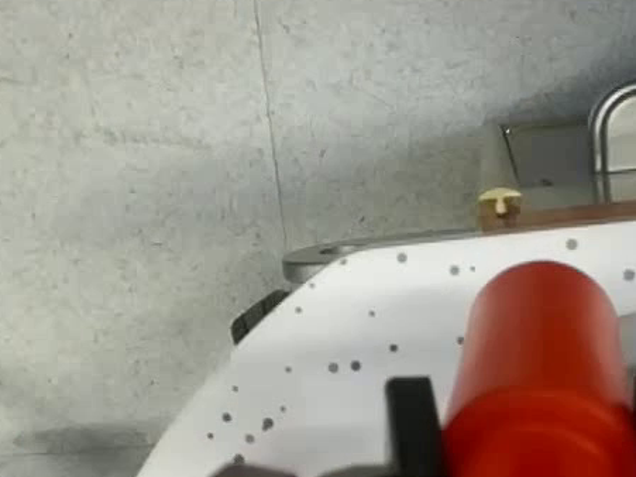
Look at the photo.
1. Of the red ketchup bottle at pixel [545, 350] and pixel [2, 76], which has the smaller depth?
The red ketchup bottle at pixel [545, 350].
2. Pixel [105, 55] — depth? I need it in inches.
34.9 inches.
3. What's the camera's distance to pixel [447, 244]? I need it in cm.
28.6 centimeters.
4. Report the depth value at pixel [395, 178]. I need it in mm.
857 millimeters.
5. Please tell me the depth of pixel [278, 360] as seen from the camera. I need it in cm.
30.0 centimeters.
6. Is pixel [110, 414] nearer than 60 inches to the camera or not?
Yep.
